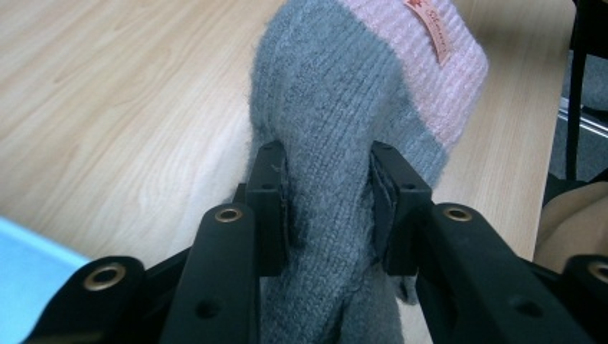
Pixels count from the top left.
Query: What is the depth value of the sock at column 344, row 108?
Result: ~96 mm
Query: how far away is the spot at pixel column 321, row 287 from the camera in this shot
Result: ~89 mm
Query: Depth-wise, the spot at pixel column 422, row 95 or the spot at pixel column 298, row 63: which comes first?
Result: the spot at pixel column 298, row 63
Query: If I'm looking through this camera, how far away is the spot at pixel column 70, row 171?
Result: ~241 mm
Query: What distance separates the spot at pixel column 422, row 95 from the sock at column 344, row 108?
Result: ~42 mm
Query: Tell me the distance between the camera and the spot at pixel column 554, row 221.
Result: ~276 mm
Query: For this image, determine the depth of the spot at pixel column 192, row 185.
Result: ~240 mm
